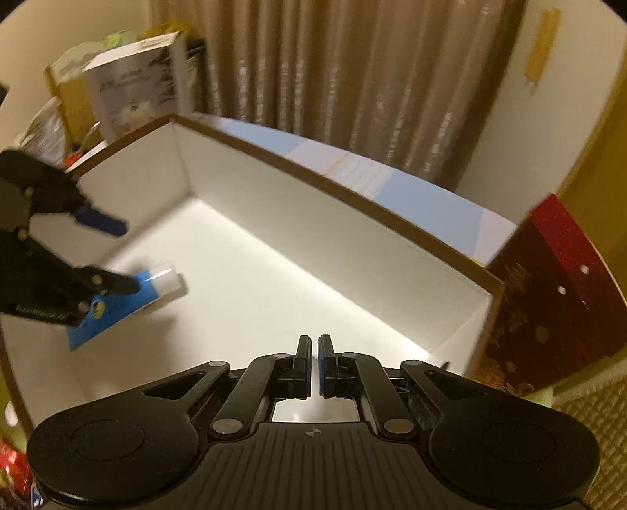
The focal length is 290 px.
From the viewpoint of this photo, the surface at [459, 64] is 81 cm away.
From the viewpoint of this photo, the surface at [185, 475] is 4 cm away.
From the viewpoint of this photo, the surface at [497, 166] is 64 cm away.
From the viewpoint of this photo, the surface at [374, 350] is 24 cm away.
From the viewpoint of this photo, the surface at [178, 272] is 27 cm away.
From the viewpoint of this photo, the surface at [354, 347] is 24 cm away.
